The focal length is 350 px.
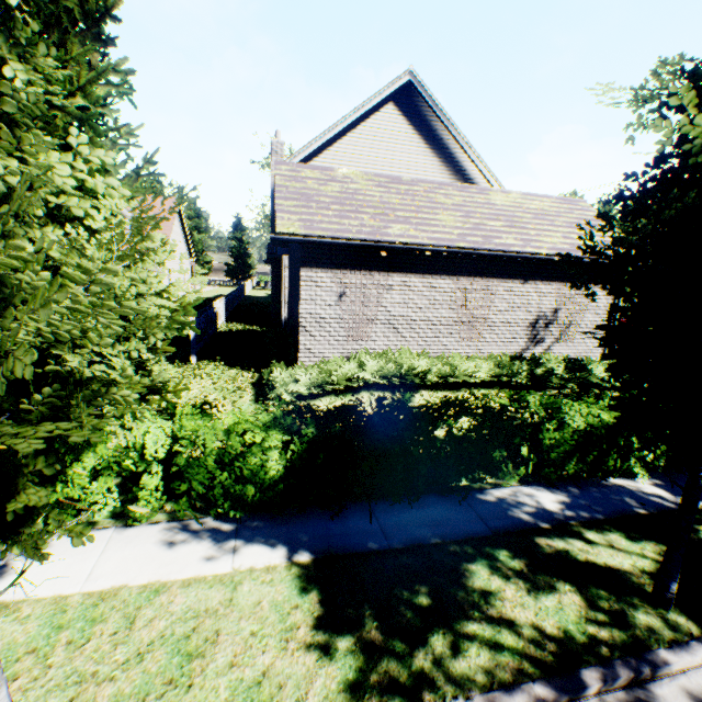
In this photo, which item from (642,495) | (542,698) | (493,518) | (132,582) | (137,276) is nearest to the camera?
(137,276)

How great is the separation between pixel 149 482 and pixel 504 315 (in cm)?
967

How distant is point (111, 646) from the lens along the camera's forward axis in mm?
3666

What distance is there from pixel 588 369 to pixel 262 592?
1079 cm

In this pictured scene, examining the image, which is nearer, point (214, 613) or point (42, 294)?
point (42, 294)

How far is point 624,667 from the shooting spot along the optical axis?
12.2ft

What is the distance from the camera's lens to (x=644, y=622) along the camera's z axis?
4242 millimetres

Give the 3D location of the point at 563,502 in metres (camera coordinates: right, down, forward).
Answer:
(3.96, 2.83, 6.54)

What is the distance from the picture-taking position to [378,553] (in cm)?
510

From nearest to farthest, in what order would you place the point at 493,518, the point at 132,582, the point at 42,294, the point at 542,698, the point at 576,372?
the point at 42,294 → the point at 542,698 → the point at 132,582 → the point at 493,518 → the point at 576,372

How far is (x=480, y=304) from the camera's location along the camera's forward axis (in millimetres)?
10195

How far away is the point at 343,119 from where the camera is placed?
48.0 ft

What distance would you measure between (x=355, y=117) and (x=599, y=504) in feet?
51.8

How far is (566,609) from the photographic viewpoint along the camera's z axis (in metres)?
4.36

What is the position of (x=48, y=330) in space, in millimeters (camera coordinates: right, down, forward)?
(-1727, -116, 2006)

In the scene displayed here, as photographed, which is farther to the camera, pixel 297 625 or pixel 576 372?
pixel 576 372

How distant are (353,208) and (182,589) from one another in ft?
29.2

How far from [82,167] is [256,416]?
4.33 metres

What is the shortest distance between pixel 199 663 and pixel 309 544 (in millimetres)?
1916

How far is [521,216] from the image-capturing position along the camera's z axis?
1129 centimetres

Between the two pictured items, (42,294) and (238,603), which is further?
(238,603)

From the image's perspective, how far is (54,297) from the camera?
169 cm

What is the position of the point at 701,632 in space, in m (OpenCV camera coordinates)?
(4.15, 3.33, 4.16)
